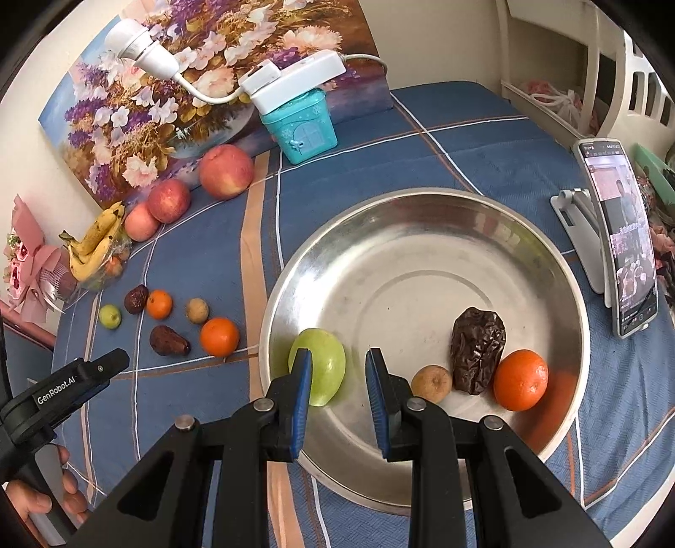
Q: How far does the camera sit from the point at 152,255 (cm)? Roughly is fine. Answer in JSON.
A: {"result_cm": 34}
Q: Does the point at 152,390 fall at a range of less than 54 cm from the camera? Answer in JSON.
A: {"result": true}
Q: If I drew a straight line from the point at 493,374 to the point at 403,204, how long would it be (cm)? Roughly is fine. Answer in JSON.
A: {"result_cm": 15}
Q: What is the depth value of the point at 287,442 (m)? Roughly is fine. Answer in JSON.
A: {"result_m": 0.07}
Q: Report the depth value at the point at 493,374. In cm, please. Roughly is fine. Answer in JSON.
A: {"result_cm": 14}
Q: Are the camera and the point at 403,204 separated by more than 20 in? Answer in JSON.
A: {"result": false}
